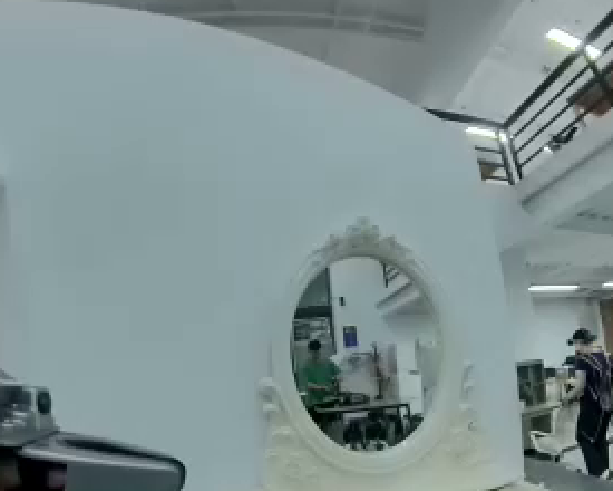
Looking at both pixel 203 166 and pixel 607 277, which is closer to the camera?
pixel 203 166

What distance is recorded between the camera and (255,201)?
3.387 feet

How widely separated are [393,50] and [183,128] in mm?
5011

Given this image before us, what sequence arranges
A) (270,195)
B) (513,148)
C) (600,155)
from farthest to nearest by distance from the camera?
1. (513,148)
2. (600,155)
3. (270,195)

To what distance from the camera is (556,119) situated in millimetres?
2903

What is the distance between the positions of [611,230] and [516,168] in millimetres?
1434

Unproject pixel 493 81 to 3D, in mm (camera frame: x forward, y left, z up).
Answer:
(4516, -2647, 2518)

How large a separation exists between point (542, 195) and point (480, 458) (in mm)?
3010

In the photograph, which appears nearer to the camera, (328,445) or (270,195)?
(328,445)

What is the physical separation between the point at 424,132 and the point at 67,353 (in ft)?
4.579

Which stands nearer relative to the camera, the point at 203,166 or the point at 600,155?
the point at 203,166

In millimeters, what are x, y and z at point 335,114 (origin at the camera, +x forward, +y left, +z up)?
(1209, -99, 466)

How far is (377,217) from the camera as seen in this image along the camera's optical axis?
41.48 inches

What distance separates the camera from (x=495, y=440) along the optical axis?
33.30 inches

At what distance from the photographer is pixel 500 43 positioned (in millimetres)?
4044

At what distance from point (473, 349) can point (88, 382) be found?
3.786 ft

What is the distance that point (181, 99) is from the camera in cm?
116.7

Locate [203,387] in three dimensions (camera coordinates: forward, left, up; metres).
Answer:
(0.818, 0.279, -0.365)

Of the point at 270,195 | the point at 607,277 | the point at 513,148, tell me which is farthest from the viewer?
the point at 607,277

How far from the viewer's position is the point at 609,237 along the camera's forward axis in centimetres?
330.6

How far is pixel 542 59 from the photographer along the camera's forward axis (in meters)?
3.946

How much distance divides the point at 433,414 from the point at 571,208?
287.4cm

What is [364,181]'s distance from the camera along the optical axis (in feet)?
3.619
